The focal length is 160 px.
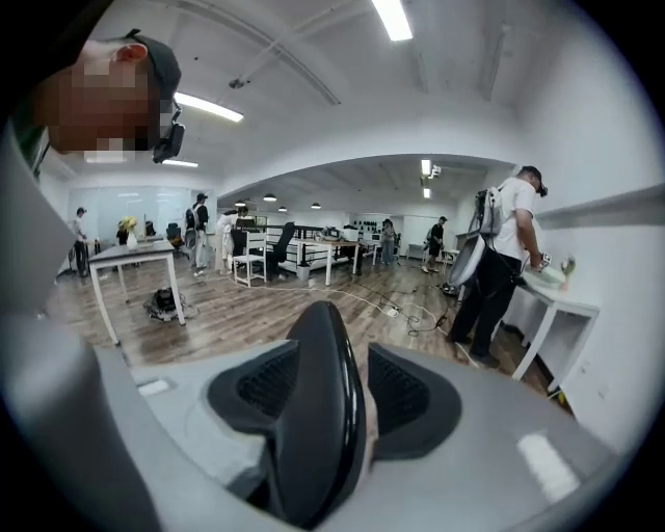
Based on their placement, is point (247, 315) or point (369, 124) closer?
point (247, 315)

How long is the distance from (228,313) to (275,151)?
150.58 inches

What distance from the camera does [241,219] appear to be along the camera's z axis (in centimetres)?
261.6

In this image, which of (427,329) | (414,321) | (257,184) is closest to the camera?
(427,329)

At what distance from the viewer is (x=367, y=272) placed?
13.126 ft

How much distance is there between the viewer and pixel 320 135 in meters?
2.58

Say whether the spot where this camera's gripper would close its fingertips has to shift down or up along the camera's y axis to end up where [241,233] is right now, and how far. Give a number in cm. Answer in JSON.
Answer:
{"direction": "up", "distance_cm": 66.2}

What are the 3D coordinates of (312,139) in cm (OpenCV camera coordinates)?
(-43.1, -261.1, 268.8)

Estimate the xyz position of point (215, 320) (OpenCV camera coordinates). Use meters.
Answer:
(-1.240, 0.569, 1.378)

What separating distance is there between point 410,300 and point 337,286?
4.235ft

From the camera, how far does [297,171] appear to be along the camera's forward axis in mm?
3071

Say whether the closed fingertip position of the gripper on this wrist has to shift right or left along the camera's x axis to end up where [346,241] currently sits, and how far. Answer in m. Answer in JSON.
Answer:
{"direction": "right", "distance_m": 0.289}

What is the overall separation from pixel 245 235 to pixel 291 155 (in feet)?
6.79

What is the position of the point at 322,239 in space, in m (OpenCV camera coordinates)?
(-0.200, -0.512, 2.915)

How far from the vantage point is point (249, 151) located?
12.554 ft

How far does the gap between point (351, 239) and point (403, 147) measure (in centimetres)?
198.8

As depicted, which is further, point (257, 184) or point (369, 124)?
point (257, 184)

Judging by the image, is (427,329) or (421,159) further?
(421,159)

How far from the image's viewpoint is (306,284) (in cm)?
279.8

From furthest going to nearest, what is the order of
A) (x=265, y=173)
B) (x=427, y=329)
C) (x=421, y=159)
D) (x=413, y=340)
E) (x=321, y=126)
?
(x=265, y=173) > (x=321, y=126) > (x=421, y=159) > (x=427, y=329) > (x=413, y=340)

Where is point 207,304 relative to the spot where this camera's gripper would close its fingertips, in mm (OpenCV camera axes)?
(-1587, 432, 1535)

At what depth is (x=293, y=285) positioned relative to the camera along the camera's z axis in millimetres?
2683

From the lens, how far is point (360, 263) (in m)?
3.87

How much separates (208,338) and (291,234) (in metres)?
2.37

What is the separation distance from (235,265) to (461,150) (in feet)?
12.92

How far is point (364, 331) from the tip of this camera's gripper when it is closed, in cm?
156.5

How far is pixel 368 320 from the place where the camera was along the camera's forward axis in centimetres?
173.3
